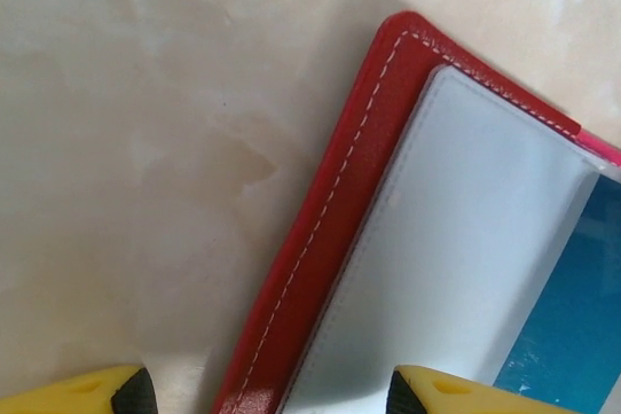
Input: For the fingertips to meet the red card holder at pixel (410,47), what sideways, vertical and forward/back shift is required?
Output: Right: 27 mm; up: 64 mm; forward: 22 mm.
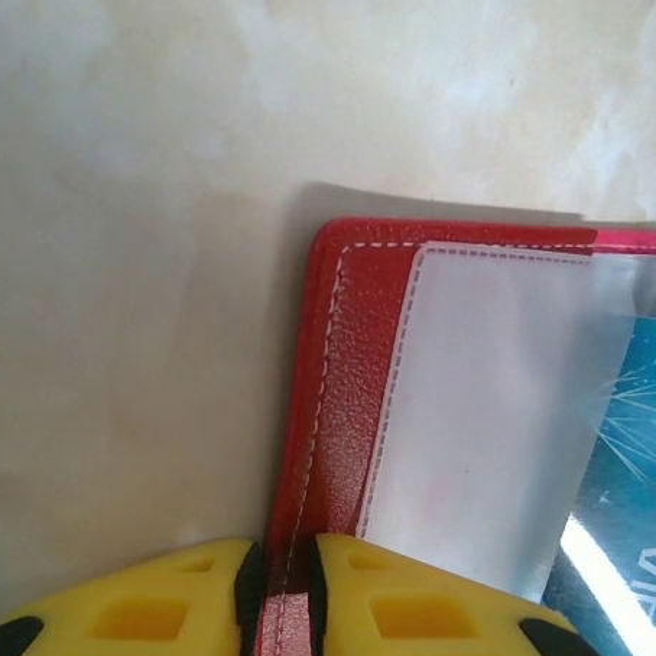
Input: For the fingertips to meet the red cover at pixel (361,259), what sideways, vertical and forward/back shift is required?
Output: Right: 11 mm; up: 50 mm; forward: 5 mm.
